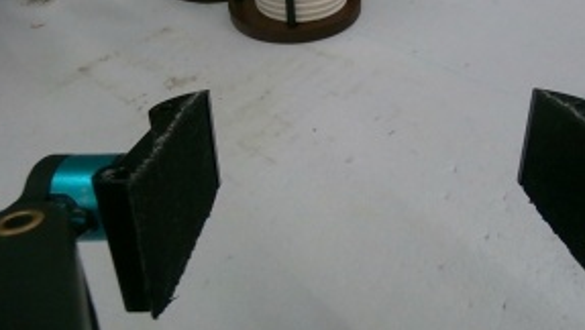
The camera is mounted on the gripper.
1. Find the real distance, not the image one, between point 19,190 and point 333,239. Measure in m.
about 0.169 m
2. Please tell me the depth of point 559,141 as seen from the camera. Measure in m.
about 0.093 m
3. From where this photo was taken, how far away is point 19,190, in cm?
about 24.8 cm
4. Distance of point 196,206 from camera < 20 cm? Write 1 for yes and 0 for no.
1
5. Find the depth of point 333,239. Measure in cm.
about 20.6 cm
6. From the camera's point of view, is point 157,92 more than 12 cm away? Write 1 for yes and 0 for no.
1
